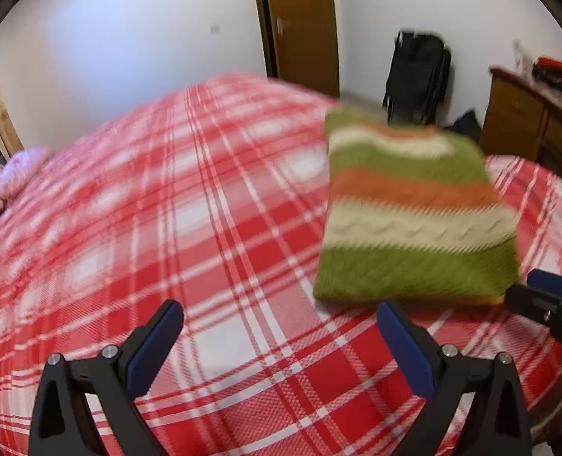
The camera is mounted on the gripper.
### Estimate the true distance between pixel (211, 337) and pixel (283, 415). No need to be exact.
around 0.08 m

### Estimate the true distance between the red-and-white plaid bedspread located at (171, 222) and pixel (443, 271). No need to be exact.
around 0.29 m

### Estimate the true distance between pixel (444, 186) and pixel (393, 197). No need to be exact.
around 0.07 m

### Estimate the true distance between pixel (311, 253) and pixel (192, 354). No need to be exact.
around 0.14 m

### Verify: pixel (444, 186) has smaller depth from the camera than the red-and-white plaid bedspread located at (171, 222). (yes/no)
yes

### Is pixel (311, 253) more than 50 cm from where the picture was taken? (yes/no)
no

